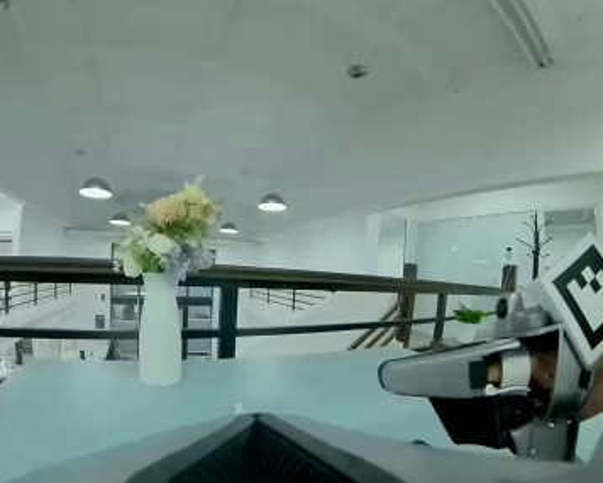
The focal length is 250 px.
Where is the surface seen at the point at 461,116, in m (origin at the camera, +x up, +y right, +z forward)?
(1.648, 2.075, 3.066)

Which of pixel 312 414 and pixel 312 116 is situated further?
pixel 312 116

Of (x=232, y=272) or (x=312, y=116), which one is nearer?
(x=232, y=272)

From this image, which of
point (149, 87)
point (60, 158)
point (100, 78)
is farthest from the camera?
point (60, 158)

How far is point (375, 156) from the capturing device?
13.702 ft

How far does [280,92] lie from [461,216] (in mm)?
3917

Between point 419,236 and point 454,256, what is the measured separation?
0.888m

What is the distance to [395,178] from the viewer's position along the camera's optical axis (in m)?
3.881

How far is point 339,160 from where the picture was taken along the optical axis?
4795mm

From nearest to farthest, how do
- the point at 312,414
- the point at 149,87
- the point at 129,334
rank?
the point at 312,414, the point at 129,334, the point at 149,87

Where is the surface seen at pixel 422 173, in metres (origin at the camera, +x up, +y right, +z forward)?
(0.956, 1.670, 3.512)

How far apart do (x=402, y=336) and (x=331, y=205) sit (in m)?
2.669

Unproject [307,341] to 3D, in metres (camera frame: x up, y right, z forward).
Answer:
(-1.018, 0.084, 2.500)

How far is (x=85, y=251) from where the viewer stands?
5.151 m

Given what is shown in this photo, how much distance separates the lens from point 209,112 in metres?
3.752

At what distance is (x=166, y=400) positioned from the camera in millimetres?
366

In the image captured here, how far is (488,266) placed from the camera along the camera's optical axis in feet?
13.866

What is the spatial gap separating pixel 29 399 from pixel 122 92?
4.075m

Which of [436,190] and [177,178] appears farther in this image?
[177,178]

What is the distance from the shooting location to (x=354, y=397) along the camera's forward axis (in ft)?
1.594

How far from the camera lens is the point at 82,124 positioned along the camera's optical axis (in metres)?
3.092

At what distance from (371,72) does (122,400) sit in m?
3.990

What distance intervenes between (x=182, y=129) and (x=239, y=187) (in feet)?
6.986
